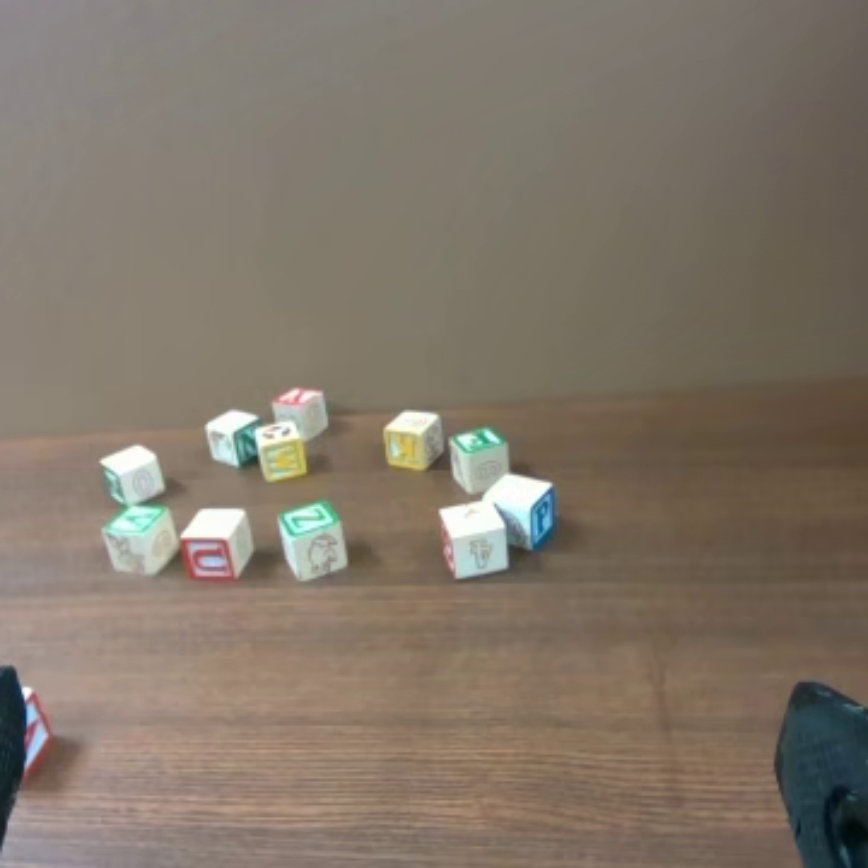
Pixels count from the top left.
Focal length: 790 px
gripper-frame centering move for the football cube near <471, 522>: Right 1.4 in, down 5.9 in.
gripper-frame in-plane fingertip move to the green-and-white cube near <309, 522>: Left 2.1 in, down 6.2 in.
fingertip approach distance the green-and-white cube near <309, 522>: 12.1 in.
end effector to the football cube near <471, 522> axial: 11.5 in.
